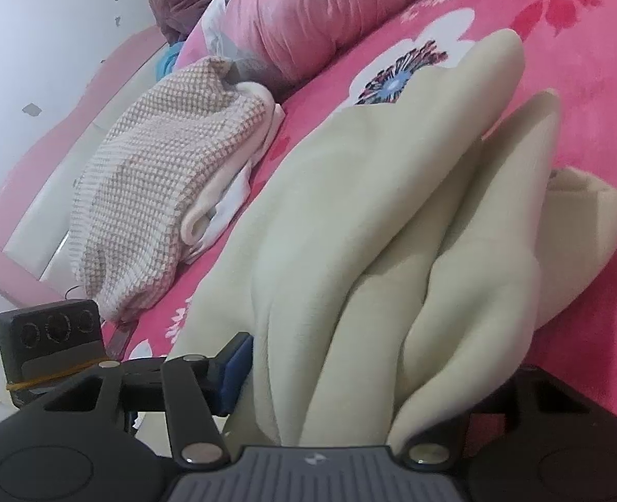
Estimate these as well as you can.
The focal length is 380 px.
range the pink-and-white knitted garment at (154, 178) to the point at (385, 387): 22.2 inches
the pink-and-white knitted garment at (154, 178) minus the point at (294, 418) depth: 18.8 inches
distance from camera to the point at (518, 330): 2.7 inches
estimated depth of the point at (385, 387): 2.9 inches
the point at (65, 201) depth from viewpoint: 52.0 inches
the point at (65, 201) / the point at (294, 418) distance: 62.7 inches
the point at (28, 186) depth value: 49.4 inches
